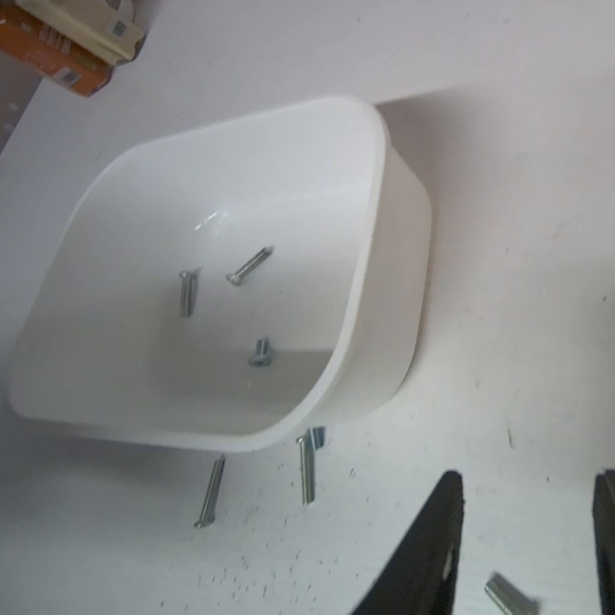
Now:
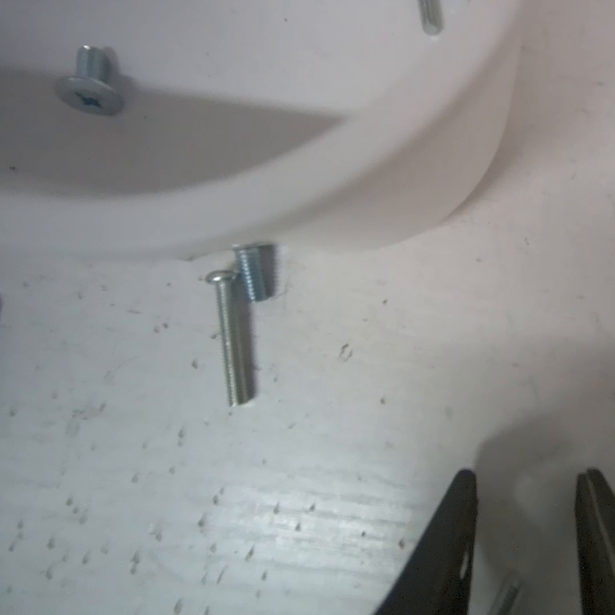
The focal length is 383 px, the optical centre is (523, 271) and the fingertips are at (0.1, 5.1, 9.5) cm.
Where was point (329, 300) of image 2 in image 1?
[346, 445]
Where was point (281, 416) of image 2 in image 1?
[325, 509]
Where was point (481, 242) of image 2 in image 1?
[412, 405]
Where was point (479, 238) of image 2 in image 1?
[412, 402]
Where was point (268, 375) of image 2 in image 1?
[320, 488]
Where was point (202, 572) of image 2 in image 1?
[290, 596]
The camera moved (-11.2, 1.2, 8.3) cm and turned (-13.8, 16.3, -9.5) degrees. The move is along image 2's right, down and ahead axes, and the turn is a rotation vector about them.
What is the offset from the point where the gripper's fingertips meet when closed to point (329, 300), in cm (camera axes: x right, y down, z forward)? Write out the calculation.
In image 1: (346, 445)
Lens distortion: small
Corrected for the turn = (346, 445) rotated by (13.8, -16.3, 9.5) degrees = (186, 322)
Disparity in x = 186 - 329 = -143 px
Pixels from centre = 186 - 523 = -337 px
Depth = (focal length * move right - pixels from centre * move ahead) / disparity = (383 * (-11.2) - (-337) * 8.3) / (-143) = (-4289.6 - (-2797.1)) / (-143) = -1492.5 / (-143) = 10.4 cm
Right of the camera = (x - centre x) * depth / focal length = (329 - 523) * 10.4 / 383 = -5.3 cm
Down from the camera = (y - centre y) * depth / focal length = (300 - 271) * 10.4 / 383 = 0.8 cm
From the fingertips = (right, down, depth) - fingertips = (-5.3, 0.8, 10.4) - (0.1, 5.1, 9.5) = (-5.4, -4.3, 0.9) cm
Between the fingers? no
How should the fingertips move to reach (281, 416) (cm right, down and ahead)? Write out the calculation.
In image 1: (325, 509)
Lens distortion: small
Corrected for the turn = (325, 509) rotated by (13.8, -16.3, 9.5) degrees = (158, 385)
Disparity in x = 158 - 281 = -123 px
Pixels from centre = 158 - 523 = -365 px
Depth = (focal length * move right - pixels from centre * move ahead) / disparity = (383 * (-11.2) - (-365) * 8.3) / (-123) = (-4289.6 - (-3029.5)) / (-123) = -1260.1 / (-123) = 10.2 cm
Right of the camera ≈ -6.5 cm
Down from the camera ≈ 3.6 cm
From the fingertips = (right, down, depth) - fingertips = (-6.5, 3.6, 10.2) - (0.1, 5.1, 9.5) = (-6.6, -1.5, 0.7) cm
Between the fingers? no
